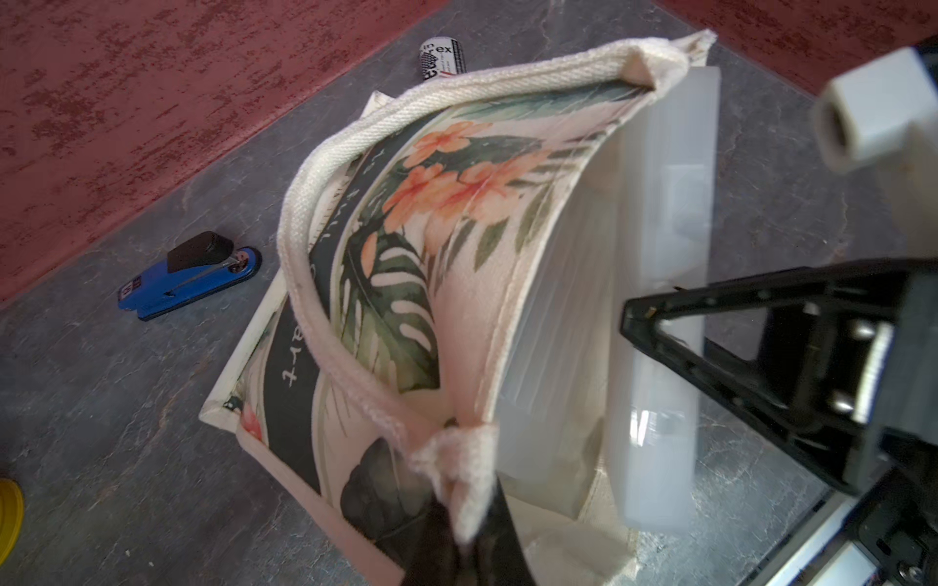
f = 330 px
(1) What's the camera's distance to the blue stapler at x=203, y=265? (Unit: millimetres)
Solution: about 366 mm
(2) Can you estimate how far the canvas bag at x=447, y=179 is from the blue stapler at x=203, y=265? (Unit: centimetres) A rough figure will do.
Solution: about 37 cm
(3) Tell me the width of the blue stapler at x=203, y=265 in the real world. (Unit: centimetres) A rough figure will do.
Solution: about 6 cm
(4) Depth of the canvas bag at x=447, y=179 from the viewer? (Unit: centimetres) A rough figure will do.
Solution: about 13 cm
